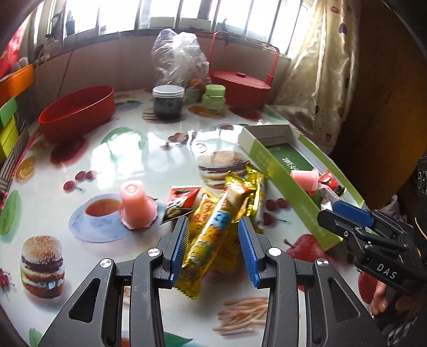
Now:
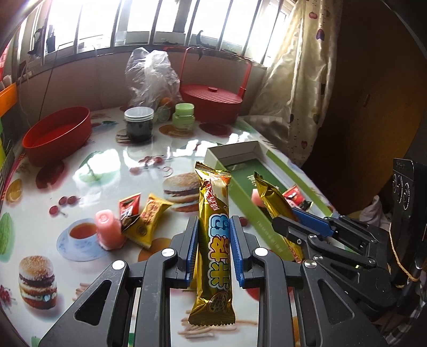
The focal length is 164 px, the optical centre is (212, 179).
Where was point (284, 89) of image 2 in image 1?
[308, 80]
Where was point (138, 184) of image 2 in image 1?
[168, 159]
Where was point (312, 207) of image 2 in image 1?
[345, 193]
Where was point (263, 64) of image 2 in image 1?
[287, 56]
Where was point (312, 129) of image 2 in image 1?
[336, 123]
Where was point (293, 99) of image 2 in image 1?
[317, 91]
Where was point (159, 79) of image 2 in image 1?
[188, 60]
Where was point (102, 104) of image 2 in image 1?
[124, 86]
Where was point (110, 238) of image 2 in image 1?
[136, 215]
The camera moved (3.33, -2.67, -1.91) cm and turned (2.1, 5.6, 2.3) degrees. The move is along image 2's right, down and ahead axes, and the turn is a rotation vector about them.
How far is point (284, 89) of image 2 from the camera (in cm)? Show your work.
In image 1: (308, 80)
Lens distortion: too large to triangulate
Depth by eye ≈ 67.8 cm
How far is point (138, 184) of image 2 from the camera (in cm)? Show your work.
In image 1: (168, 159)
Lens distortion: too large to triangulate
Depth by eye ≈ 25.7 cm
